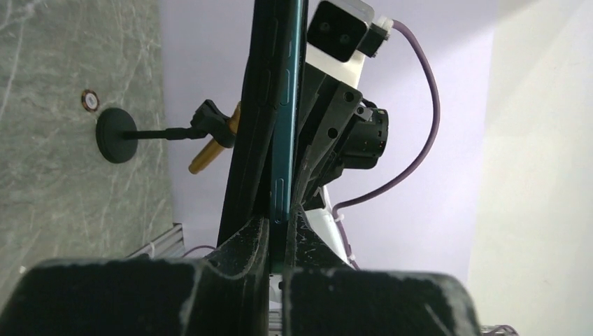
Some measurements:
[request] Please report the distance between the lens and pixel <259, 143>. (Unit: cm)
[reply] Approx. 11 cm
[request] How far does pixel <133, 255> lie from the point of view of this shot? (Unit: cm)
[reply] Approx. 65 cm
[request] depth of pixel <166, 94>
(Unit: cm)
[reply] Approx. 83 cm
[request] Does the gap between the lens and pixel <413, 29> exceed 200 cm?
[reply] No
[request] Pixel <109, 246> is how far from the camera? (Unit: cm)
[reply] Approx. 58 cm
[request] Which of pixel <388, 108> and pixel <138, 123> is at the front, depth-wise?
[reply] Pixel <138, 123>
